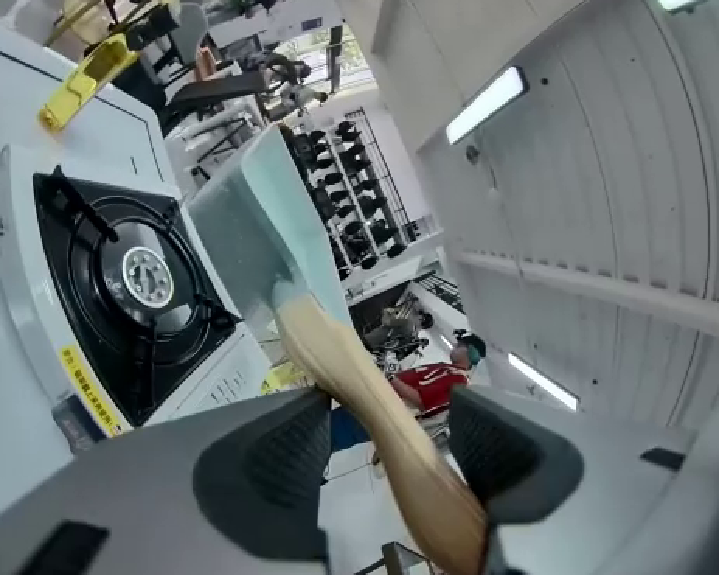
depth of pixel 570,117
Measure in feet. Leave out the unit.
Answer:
3
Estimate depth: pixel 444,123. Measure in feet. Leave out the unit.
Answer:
8
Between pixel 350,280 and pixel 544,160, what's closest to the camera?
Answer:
pixel 544,160
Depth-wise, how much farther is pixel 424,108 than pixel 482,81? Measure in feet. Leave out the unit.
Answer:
4
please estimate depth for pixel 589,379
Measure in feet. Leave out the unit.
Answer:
6
